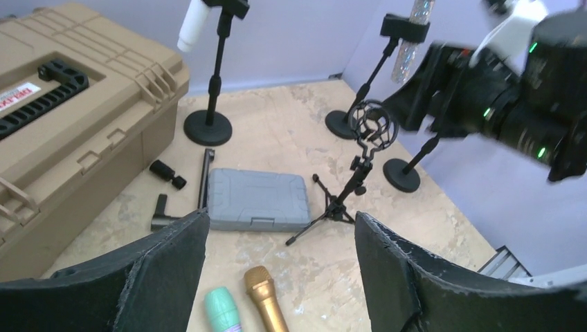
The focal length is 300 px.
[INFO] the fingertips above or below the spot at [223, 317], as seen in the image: Above.
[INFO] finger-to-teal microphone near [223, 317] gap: 35.7 centimetres.
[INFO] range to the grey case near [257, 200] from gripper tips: 42.5 centimetres.
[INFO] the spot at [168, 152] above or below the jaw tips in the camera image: Above.
